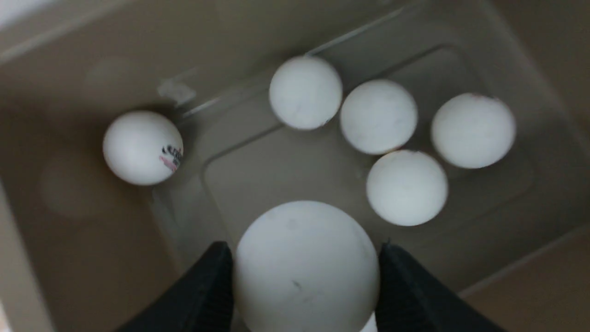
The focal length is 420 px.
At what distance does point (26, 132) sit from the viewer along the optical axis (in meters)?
0.180

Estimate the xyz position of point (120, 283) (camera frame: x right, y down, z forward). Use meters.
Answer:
(-0.080, 0.051, 0.189)

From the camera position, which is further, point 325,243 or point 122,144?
point 122,144

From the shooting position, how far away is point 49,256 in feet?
0.525

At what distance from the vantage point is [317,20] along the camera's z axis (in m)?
0.239

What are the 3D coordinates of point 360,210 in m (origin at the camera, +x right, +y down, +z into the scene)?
(0.036, 0.022, 0.239)

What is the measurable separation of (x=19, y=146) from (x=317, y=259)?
0.143 m

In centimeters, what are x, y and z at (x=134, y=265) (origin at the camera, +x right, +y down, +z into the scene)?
(-8.0, 4.6, 20.5)

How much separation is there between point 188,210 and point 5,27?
0.403 feet

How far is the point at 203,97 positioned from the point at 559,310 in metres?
0.212

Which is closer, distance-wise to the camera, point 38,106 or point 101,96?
point 38,106

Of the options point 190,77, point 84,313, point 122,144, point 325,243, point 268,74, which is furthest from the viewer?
point 268,74

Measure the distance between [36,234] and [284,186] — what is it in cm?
12.5

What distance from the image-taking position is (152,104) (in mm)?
236

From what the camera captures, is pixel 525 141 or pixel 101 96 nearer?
pixel 101 96

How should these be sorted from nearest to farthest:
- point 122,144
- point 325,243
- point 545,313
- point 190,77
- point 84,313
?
point 325,243, point 84,313, point 545,313, point 122,144, point 190,77

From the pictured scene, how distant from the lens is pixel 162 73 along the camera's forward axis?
0.217m

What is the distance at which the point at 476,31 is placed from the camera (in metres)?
0.258

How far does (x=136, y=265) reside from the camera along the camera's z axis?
207 mm

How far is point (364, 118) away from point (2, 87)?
0.529 feet

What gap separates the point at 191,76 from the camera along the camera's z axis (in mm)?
230

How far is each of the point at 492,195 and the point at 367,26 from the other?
12.6 cm

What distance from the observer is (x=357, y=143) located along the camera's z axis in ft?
0.735
